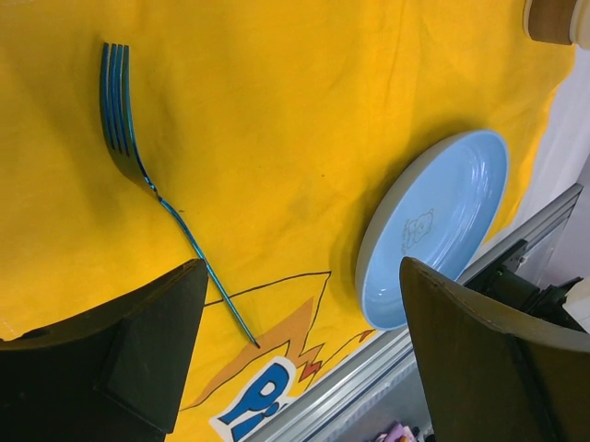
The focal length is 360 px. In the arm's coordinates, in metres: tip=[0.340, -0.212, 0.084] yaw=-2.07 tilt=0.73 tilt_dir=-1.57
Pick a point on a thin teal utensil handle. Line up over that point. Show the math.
Thin teal utensil handle: pixel (169, 207)
Going straight down, the gripper lands at: (228, 208)
Error right in the image: about -0.032 m
Error up in the image: about 0.012 m
Image right, in the arm's axes = (cos(yaw), sin(yaw)) = (cos(-2.07), sin(-2.07)) = (-0.479, -0.878)
Image up, in the arm's axes = (-sin(yaw), cos(yaw)) = (0.878, -0.479)
Move = error right * image right + error up * image up = -0.032 * (-0.479, -0.878) + 0.012 * (0.878, -0.479) = (0.026, 0.022) m
Goal = tip + move = (0.340, -0.212) + (0.026, 0.022) = (0.366, -0.190) m
Length of the move = sqrt(0.026^2 + 0.022^2) = 0.034 m
Lined up to begin with (within 0.02 m)? 0.034 >= 0.02, so no
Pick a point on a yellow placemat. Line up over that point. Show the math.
Yellow placemat: pixel (281, 112)
Going straight down, the gripper lands at: (228, 208)
Error right in the image: about 0.035 m
Error up in the image: about 0.045 m
Image right, in the arm's axes = (cos(yaw), sin(yaw)) = (cos(-2.07), sin(-2.07)) = (-0.479, -0.878)
Image up, in the arm's axes = (-sin(yaw), cos(yaw)) = (0.878, -0.479)
Move = error right * image right + error up * image up = 0.035 * (-0.479, -0.878) + 0.045 * (0.878, -0.479) = (0.023, -0.052) m
Goal = tip + move = (0.340, -0.212) + (0.023, -0.052) = (0.363, -0.264) m
Length of the move = sqrt(0.023^2 + (-0.052)^2) = 0.057 m
Lined up to begin with (within 0.02 m)? 0.057 >= 0.02, so no
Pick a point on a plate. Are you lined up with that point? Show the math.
Plate: pixel (433, 218)
Going straight down, the gripper lands at: (228, 208)
Error right in the image: about 0.206 m
Error up in the image: about -0.084 m
Image right, in the arm's axes = (cos(yaw), sin(yaw)) = (cos(-2.07), sin(-2.07)) = (-0.479, -0.878)
Image up, in the arm's axes = (-sin(yaw), cos(yaw)) = (0.878, -0.479)
Move = error right * image right + error up * image up = 0.206 * (-0.479, -0.878) + (-0.084) * (0.878, -0.479) = (-0.172, -0.141) m
Goal = tip + move = (0.340, -0.212) + (-0.172, -0.141) = (0.168, -0.353) m
Length of the move = sqrt((-0.172)^2 + (-0.141)^2) = 0.222 m
Lined up (within 0.02 m)? 0.222 >= 0.02, so no
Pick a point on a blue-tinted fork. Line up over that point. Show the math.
Blue-tinted fork: pixel (115, 98)
Going straight down, the gripper lands at: (228, 208)
Error right in the image: about -0.043 m
Error up in the image: about 0.064 m
Image right, in the arm's axes = (cos(yaw), sin(yaw)) = (cos(-2.07), sin(-2.07)) = (-0.479, -0.878)
Image up, in the arm's axes = (-sin(yaw), cos(yaw)) = (0.878, -0.479)
Move = error right * image right + error up * image up = -0.043 * (-0.479, -0.878) + 0.064 * (0.878, -0.479) = (0.077, 0.007) m
Goal = tip + move = (0.340, -0.212) + (0.077, 0.007) = (0.417, -0.205) m
Length of the move = sqrt(0.077^2 + 0.007^2) = 0.077 m
Lined up to begin with (within 0.02 m)? 0.077 >= 0.02, so no
